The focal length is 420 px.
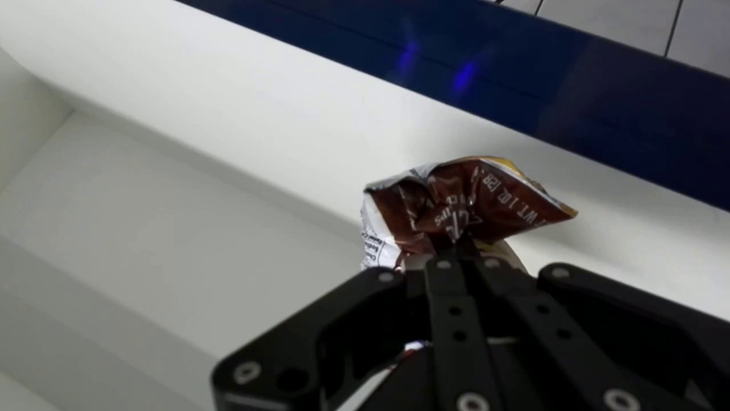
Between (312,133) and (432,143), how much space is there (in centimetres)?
10.3

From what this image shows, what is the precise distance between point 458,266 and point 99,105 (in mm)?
536

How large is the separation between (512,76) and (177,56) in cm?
23.1

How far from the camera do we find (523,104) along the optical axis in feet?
0.68

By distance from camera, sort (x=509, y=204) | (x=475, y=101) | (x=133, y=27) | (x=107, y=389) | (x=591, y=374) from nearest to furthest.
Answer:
(x=591, y=374), (x=509, y=204), (x=475, y=101), (x=133, y=27), (x=107, y=389)

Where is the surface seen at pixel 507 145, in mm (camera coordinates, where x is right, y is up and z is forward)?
(72, 31, 216)

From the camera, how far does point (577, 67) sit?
21.4cm

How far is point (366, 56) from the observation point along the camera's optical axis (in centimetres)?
22.2

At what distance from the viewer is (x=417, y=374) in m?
0.09

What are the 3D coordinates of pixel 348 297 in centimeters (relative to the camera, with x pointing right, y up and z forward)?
(-0.5, -2.4, 11.1)

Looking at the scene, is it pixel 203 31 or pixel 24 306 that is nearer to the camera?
pixel 203 31

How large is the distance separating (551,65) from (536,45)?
13mm

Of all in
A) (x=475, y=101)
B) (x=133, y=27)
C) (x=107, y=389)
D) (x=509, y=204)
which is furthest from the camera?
(x=107, y=389)

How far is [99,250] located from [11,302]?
0.352 feet

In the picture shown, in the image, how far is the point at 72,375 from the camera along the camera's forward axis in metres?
0.46

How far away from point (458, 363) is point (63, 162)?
0.64 m

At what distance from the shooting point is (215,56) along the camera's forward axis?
275 millimetres

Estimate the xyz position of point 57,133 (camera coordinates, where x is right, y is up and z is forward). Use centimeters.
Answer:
(-42.3, 9.9, 57.0)

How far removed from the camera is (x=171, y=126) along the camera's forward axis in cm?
45.2

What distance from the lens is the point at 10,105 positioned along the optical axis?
19.73 inches

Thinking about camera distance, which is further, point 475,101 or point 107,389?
point 107,389

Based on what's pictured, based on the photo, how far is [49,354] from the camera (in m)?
0.47

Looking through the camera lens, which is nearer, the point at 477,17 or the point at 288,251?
the point at 477,17
